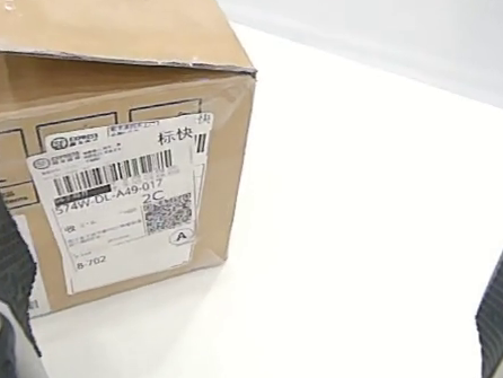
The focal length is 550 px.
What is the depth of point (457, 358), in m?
0.349
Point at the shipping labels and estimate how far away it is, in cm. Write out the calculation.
Location: (126, 189)
Endpoints: (46, 217), (202, 187)
Apparent size = sqrt((202 - 46)**2 + (217 - 187)**2) = 159 px
Physical size ~ 7.7 cm
Distance from the camera = focal length * physical size / apparent size = 550 * 7.7 / 159 = 26.6 cm
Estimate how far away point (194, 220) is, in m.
0.319
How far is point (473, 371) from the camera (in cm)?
34.4
